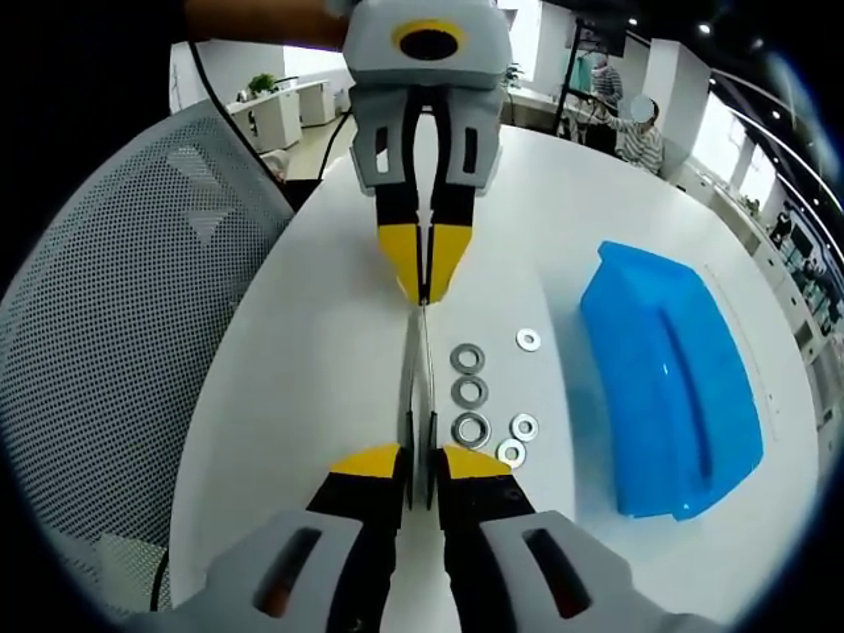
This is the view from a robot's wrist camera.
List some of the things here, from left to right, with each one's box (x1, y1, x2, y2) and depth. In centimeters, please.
white desk: [227, 80, 335, 152]; 210.7 cm
metal washer: [451, 411, 492, 450]; 13.3 cm
metal washer: [496, 438, 526, 469]; 12.5 cm
white desk: [508, 87, 595, 129]; 140.4 cm
metal washer: [510, 413, 539, 443]; 13.3 cm
metal washer: [516, 328, 541, 352]; 16.4 cm

